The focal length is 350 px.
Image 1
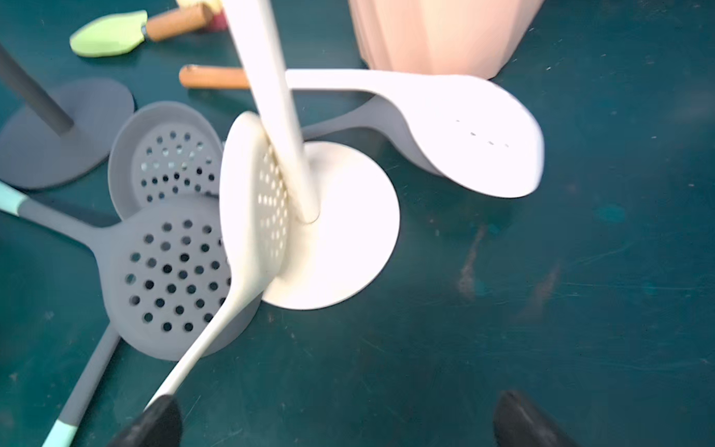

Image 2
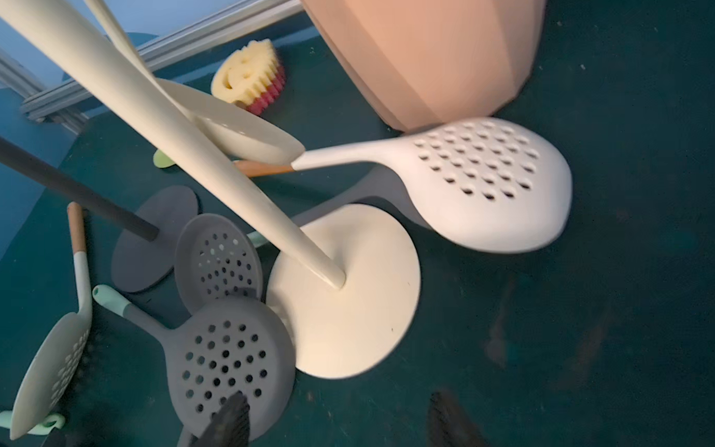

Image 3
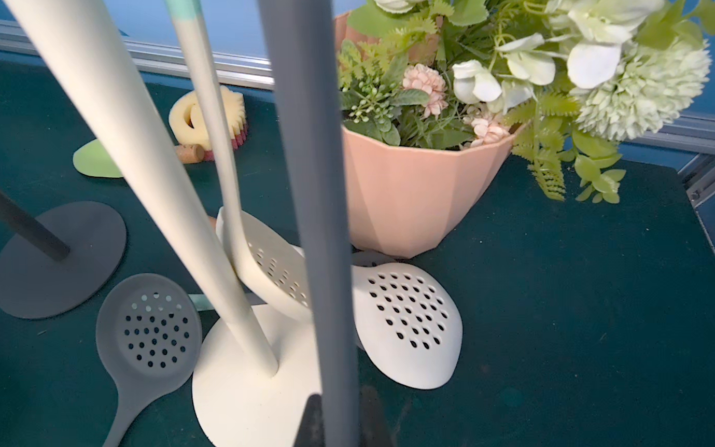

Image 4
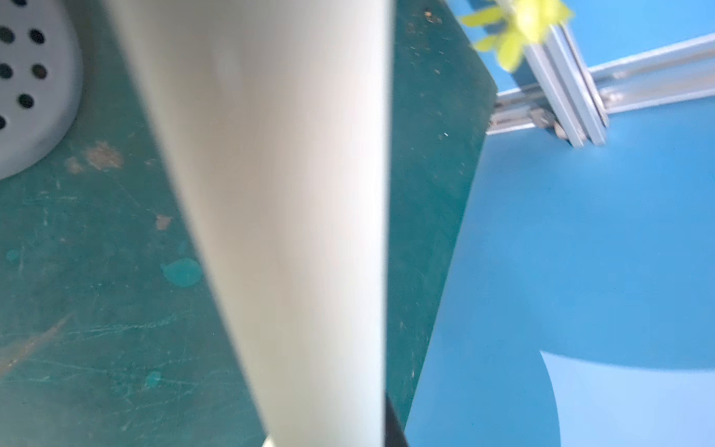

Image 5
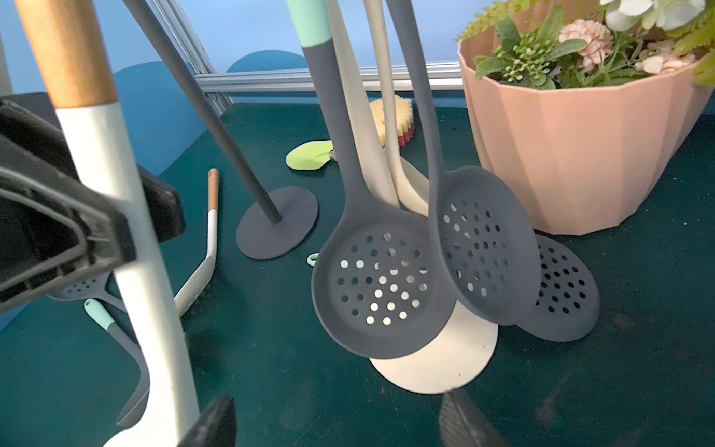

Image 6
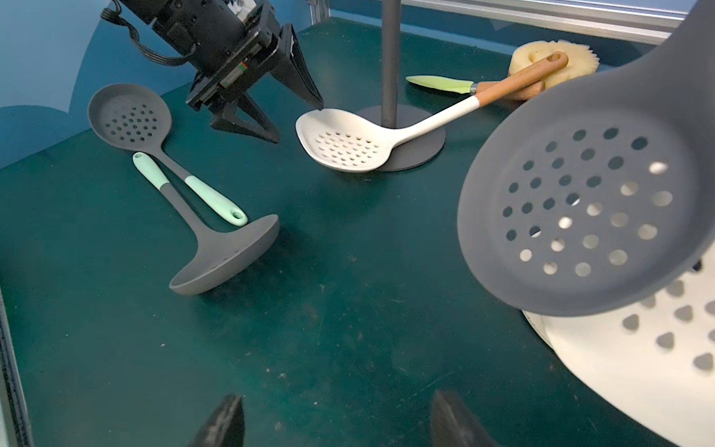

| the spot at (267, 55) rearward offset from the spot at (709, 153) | 15 cm |
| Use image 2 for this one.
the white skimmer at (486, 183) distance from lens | 24 cm |
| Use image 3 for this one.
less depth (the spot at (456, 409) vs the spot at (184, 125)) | the spot at (456, 409) |
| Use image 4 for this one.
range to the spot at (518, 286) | 36 cm |
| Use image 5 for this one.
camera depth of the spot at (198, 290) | 48 cm |
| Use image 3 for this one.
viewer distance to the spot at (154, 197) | 14 cm |
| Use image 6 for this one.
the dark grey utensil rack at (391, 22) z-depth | 35 cm |
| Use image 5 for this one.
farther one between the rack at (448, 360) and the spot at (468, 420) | the rack at (448, 360) |
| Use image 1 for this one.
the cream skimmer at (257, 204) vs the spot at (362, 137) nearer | the cream skimmer at (257, 204) |
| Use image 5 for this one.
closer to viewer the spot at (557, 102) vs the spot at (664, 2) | the spot at (664, 2) |
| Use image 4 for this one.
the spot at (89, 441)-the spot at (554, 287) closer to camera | the spot at (89, 441) |
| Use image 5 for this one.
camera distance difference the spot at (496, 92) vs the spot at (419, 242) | 4 cm |
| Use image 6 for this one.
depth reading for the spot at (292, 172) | 43 cm |
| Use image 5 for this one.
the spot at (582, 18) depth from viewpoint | 29 cm |
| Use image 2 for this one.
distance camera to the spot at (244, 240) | 30 cm |
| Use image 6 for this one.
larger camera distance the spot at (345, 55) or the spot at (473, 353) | the spot at (345, 55) |
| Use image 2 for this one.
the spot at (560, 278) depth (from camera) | 25 cm |
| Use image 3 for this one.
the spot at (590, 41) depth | 17 cm |
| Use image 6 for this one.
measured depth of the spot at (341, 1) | 75 cm |
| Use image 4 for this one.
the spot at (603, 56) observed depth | 36 cm |
